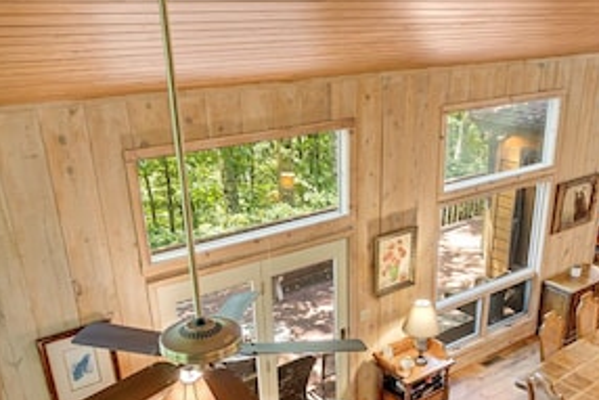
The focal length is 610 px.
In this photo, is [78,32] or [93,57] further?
[93,57]

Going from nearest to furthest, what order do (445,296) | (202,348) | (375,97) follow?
(202,348) < (375,97) < (445,296)

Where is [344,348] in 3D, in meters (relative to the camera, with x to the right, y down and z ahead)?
(0.20, 0.65, 2.57)

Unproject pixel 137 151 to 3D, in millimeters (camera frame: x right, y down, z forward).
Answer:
(-1029, -282, 4176)

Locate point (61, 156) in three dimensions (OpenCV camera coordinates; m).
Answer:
(-1.43, -0.24, 3.97)

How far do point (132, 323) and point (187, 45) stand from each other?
2121 mm

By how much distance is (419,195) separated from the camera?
18.7 ft

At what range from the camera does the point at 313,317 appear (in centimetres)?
660

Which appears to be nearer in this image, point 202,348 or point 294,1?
point 202,348

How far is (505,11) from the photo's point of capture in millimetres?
3663

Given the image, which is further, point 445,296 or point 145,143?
point 445,296

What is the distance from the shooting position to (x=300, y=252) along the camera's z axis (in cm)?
504

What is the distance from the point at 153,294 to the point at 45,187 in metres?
1.02

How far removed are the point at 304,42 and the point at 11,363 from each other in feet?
8.86

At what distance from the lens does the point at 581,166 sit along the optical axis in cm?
701

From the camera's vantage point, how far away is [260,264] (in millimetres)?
4838

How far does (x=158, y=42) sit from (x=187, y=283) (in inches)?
80.7

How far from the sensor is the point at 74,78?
3.46 meters

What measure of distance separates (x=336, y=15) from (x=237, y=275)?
2296mm

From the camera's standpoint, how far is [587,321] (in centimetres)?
609

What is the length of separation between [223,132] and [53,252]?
1.37 m

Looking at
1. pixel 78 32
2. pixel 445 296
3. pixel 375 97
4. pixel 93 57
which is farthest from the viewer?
pixel 445 296

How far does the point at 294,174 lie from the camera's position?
5086mm
